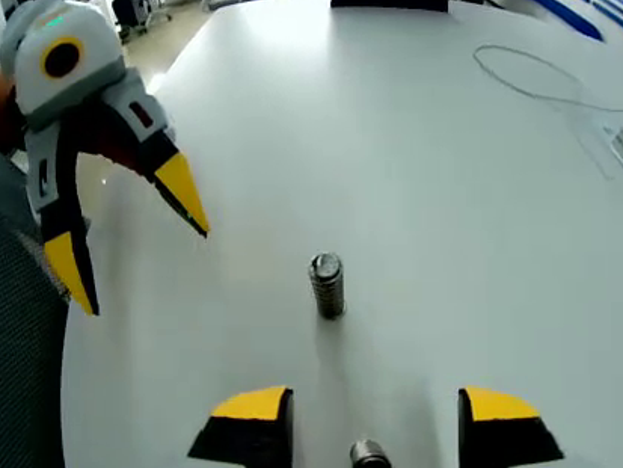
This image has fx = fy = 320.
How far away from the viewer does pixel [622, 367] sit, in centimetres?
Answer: 12.9 cm.
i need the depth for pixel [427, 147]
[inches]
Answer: 10.0 in.
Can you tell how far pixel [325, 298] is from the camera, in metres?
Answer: 0.156 m.
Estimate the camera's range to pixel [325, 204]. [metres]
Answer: 0.230 m.
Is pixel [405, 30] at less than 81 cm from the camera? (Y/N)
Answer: Y.
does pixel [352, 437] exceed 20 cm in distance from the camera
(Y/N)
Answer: N.
